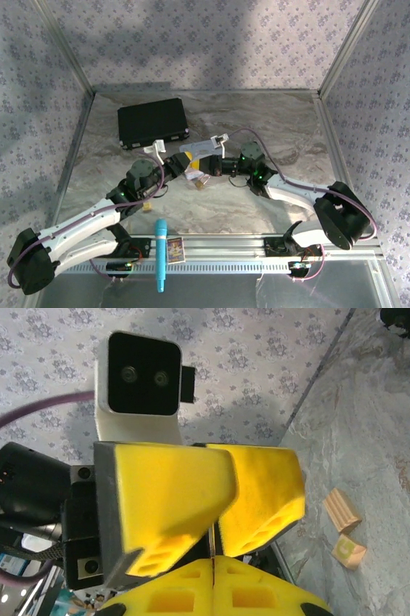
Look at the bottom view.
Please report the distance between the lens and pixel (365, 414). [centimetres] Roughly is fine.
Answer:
40 centimetres.
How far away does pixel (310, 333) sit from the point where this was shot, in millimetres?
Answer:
603 millimetres.
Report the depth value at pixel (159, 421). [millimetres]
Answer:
160 millimetres.
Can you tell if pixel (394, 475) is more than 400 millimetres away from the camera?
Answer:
No.
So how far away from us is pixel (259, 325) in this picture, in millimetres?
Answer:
590 millimetres.
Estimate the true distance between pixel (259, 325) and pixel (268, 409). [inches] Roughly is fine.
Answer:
7 inches.
